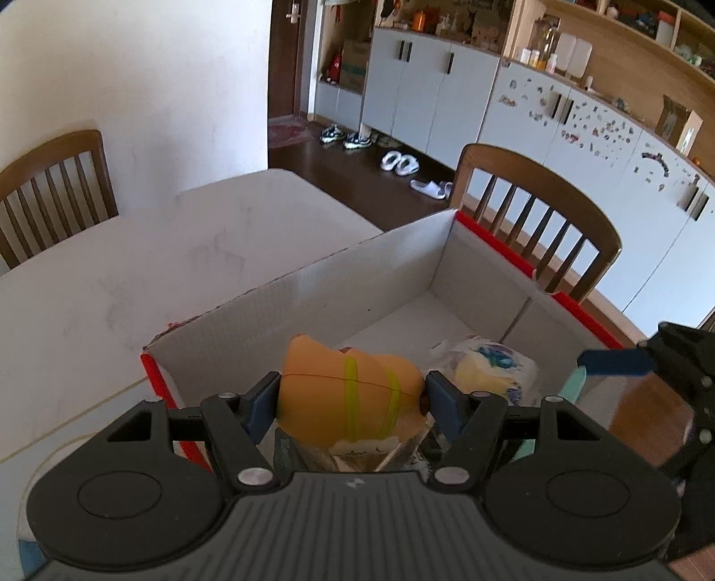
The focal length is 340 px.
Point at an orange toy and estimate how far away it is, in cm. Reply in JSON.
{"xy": [348, 393], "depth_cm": 11.9}
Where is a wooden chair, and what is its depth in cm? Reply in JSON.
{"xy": [552, 188], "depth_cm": 65.6}
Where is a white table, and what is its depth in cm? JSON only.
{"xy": [134, 278], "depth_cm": 33.3}
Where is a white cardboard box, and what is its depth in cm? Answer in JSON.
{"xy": [383, 268], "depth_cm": 27.8}
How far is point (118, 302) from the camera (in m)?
0.306
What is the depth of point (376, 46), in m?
1.881
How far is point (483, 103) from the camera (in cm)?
156.1
